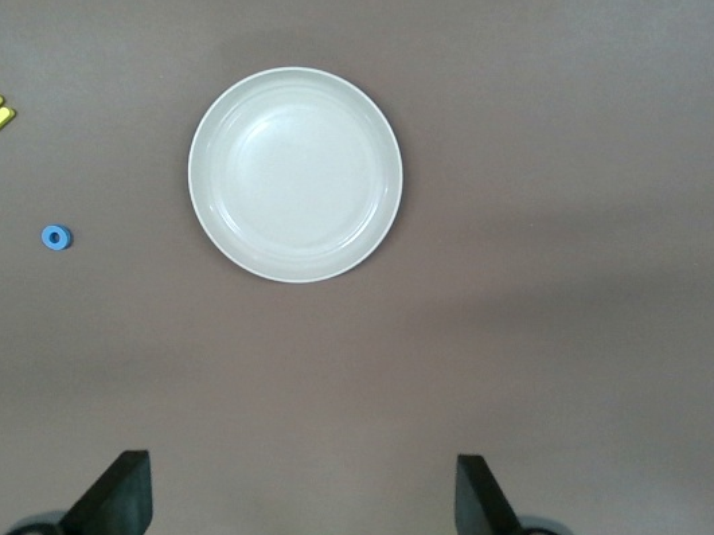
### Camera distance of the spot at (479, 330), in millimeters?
554 mm

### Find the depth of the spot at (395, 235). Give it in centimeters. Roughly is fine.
52 cm

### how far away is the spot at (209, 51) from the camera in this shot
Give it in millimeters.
473 mm

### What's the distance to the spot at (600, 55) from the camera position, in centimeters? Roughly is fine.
49 cm

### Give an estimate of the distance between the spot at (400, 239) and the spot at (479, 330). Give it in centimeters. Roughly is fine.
13 cm

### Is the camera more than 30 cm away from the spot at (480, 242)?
yep

